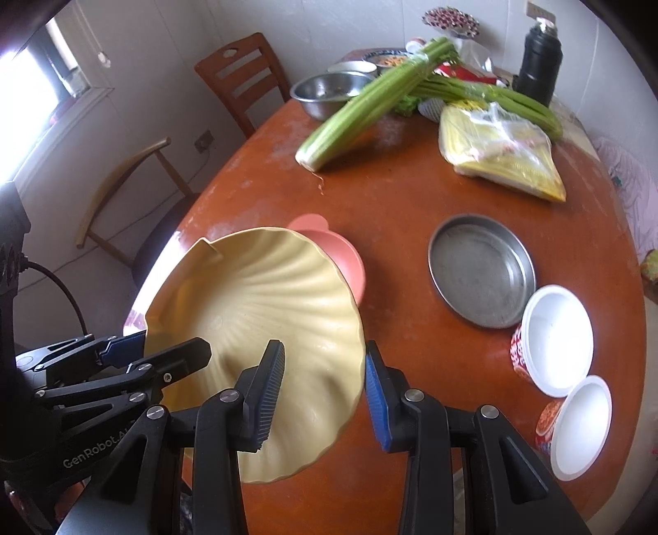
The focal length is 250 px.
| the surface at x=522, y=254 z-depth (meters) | 0.233 |
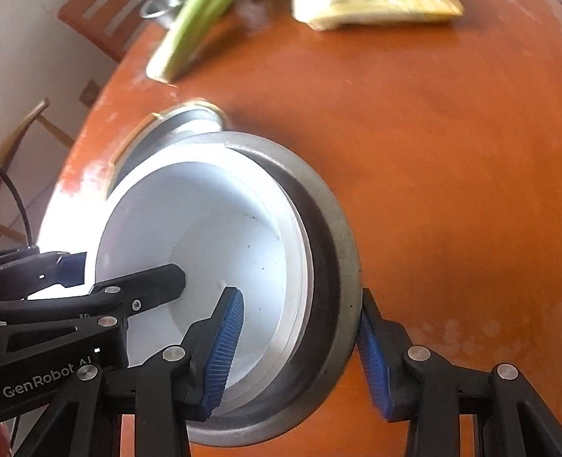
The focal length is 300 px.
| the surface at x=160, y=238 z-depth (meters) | 0.152 |
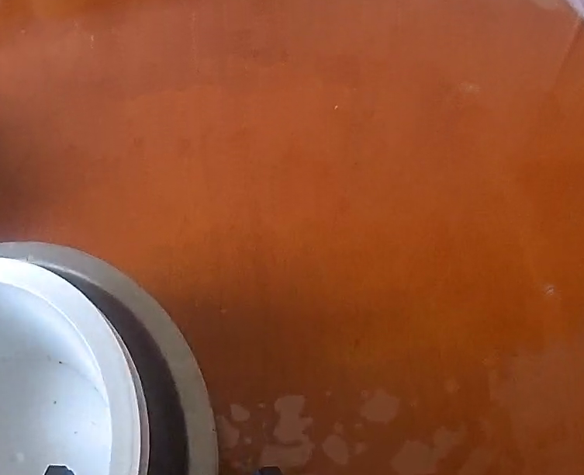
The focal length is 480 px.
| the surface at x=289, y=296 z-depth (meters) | 0.185 |
